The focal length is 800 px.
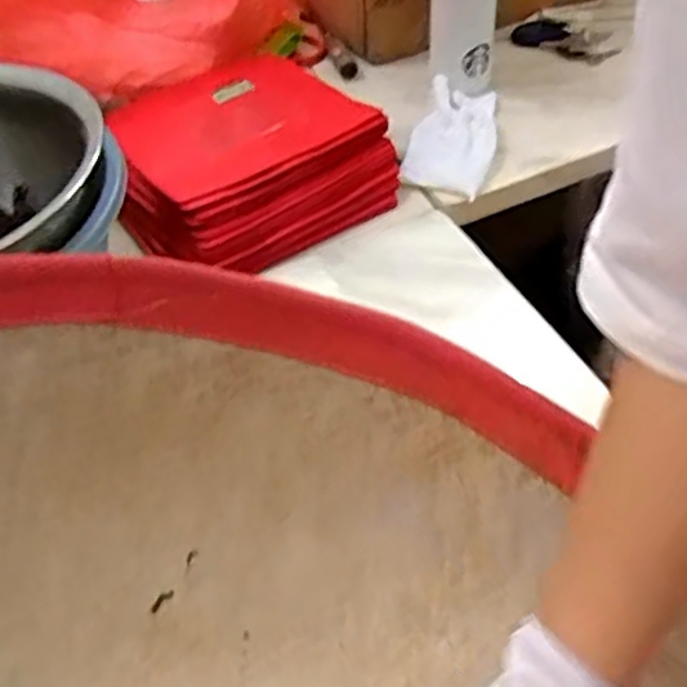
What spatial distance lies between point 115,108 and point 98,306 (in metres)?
0.41

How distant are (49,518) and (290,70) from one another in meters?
0.59

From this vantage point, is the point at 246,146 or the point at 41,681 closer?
the point at 41,681

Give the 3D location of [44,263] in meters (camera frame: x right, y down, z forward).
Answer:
(-0.182, -0.050, 0.481)

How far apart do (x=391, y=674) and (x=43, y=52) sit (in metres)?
0.68

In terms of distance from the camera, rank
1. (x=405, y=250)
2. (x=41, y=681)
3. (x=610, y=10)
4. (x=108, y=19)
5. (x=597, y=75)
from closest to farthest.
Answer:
(x=41, y=681)
(x=405, y=250)
(x=108, y=19)
(x=597, y=75)
(x=610, y=10)

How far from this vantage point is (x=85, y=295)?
49.1 cm

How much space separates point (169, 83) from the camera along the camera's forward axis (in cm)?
86.3

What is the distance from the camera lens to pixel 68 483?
509 mm

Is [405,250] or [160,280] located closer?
[160,280]

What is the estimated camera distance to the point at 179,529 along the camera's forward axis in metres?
0.51

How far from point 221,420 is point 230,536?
7.1cm

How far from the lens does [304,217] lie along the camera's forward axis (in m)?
0.71

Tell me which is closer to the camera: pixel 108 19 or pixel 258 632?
pixel 258 632

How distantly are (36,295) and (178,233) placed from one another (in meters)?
0.19

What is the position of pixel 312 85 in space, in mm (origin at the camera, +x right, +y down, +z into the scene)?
(-34, -287, 862)

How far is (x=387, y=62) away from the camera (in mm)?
934

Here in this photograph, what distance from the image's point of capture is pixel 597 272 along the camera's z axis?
1.163ft

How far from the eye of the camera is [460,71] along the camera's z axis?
0.85m

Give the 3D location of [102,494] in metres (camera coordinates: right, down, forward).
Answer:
(-0.151, 0.093, 0.510)

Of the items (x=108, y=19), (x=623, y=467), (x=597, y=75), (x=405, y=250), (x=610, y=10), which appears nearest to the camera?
(x=623, y=467)

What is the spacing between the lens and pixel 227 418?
0.52 metres

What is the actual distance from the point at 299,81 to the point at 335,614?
589 mm
